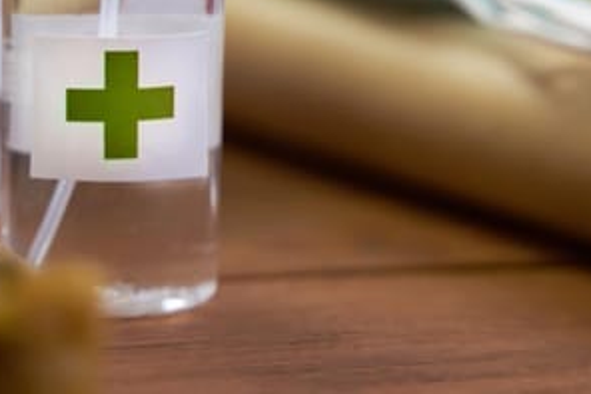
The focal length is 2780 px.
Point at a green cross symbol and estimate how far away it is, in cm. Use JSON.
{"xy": [120, 105], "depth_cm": 51.0}
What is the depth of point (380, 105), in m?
0.614
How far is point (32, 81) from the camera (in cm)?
51.2
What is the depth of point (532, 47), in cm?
60.8
